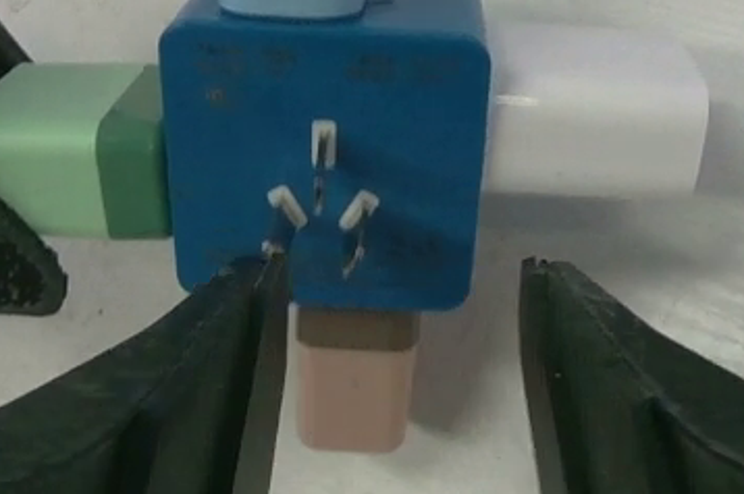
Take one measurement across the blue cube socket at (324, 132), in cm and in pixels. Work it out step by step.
Actual span ≈ 6.0 cm
Edge pixels: (167, 132), (485, 132)
Span in the image = 485 - 167 = 318 px
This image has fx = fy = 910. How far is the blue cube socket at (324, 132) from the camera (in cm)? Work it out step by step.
Distance = focal length × actual span / span in the image = 910 × 6.0 / 318 = 17.2 cm
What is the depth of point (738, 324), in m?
0.206
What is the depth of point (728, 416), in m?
0.081
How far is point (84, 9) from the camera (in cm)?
34.6
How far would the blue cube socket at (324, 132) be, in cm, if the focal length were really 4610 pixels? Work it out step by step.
Distance = focal length × actual span / span in the image = 4610 × 6.0 / 318 = 87.0 cm
